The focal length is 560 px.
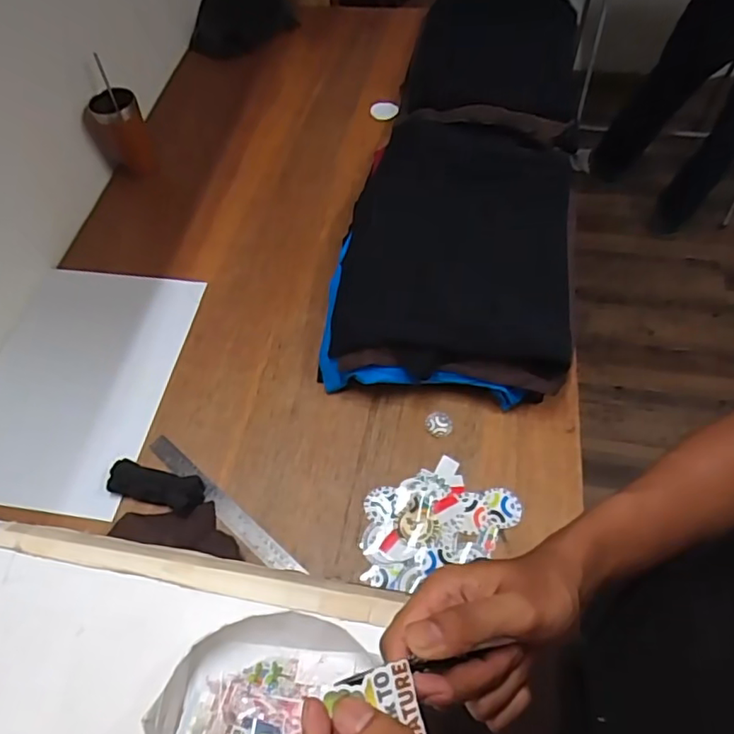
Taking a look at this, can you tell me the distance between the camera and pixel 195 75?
1216 millimetres

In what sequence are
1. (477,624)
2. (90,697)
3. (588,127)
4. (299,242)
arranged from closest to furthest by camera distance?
(477,624) → (90,697) → (299,242) → (588,127)

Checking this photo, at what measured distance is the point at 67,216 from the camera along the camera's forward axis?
1.002 meters

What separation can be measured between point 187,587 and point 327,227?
2.289ft

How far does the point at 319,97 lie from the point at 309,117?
0.062 m

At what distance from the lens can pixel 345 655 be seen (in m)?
0.503

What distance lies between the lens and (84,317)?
3.151 feet

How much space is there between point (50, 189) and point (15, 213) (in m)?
0.075

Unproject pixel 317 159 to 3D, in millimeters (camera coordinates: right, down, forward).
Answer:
(-97, -404, 1090)

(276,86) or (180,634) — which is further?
(276,86)

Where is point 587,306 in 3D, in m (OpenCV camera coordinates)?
(0.722, -0.198, 1.831)

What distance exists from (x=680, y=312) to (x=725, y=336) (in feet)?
0.493

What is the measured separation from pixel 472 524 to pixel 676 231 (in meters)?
1.802

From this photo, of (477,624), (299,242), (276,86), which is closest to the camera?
(477,624)

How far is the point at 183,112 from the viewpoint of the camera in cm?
121.8

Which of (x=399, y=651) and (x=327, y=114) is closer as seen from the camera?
(x=399, y=651)

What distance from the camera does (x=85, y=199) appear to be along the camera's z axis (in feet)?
3.366

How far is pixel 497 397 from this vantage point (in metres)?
0.804

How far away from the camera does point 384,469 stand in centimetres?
77.8

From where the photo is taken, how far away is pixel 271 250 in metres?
0.978

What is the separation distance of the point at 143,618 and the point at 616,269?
186.9cm

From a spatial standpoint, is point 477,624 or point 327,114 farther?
point 327,114

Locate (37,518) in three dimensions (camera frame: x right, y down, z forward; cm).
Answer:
(-44.2, 20.4, 75.3)
